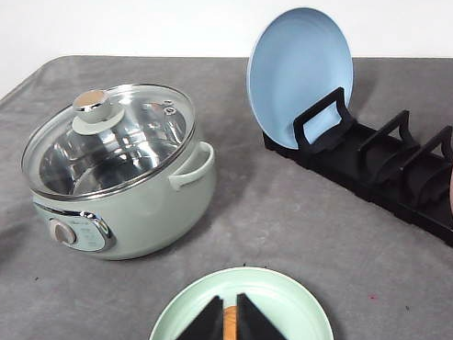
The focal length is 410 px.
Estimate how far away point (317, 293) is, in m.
0.49
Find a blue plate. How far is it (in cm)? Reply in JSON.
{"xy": [300, 61], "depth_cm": 63.2}
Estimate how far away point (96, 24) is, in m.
1.02
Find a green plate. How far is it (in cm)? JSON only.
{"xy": [285, 301], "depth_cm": 48.0}
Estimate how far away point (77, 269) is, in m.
0.59
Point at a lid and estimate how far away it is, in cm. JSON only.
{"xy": [135, 132], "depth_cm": 62.8}
